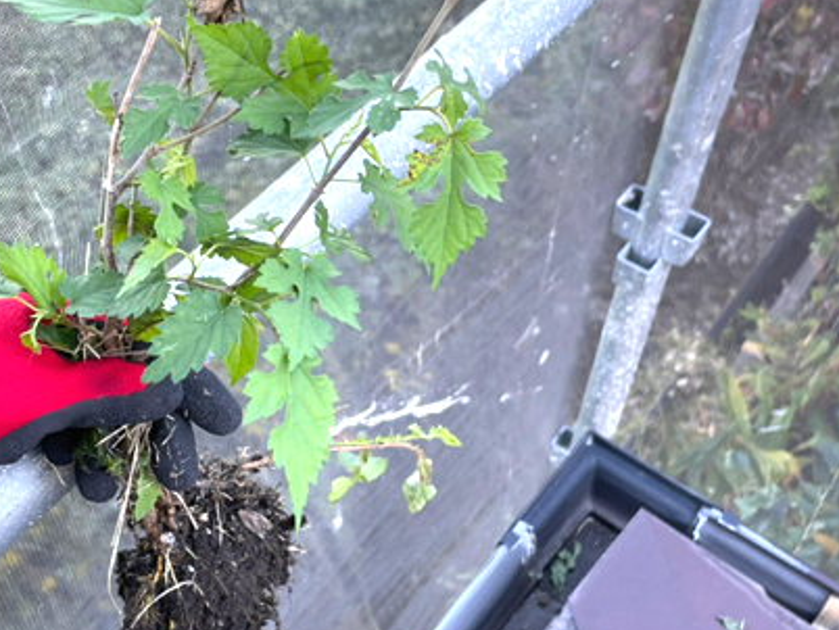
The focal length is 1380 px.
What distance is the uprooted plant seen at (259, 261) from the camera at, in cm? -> 55.2 cm or so.
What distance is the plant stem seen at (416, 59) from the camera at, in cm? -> 55.2 cm or so.
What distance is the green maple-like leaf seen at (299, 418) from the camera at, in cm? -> 52.5 cm or so.
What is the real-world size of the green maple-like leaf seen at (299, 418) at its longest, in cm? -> It's about 6.6 cm long.
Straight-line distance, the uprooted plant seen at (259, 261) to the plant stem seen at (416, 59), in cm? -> Around 10.2 cm.
